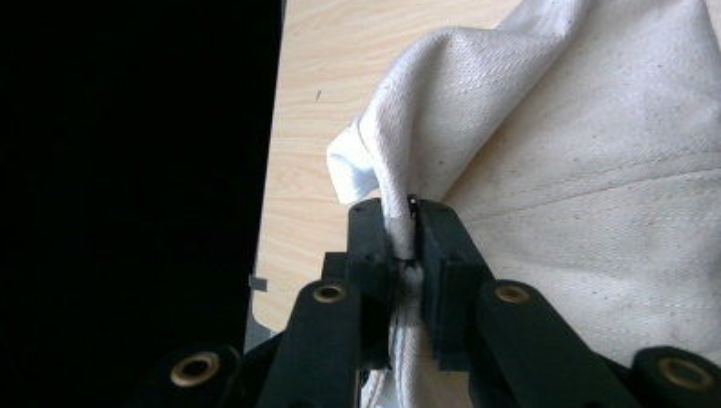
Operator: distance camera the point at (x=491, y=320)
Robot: 66 mm
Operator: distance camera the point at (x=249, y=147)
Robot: 824 mm
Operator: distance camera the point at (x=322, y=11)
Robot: 592 mm
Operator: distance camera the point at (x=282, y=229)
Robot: 629 mm
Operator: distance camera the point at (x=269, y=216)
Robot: 652 mm
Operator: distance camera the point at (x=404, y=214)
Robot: 97 mm
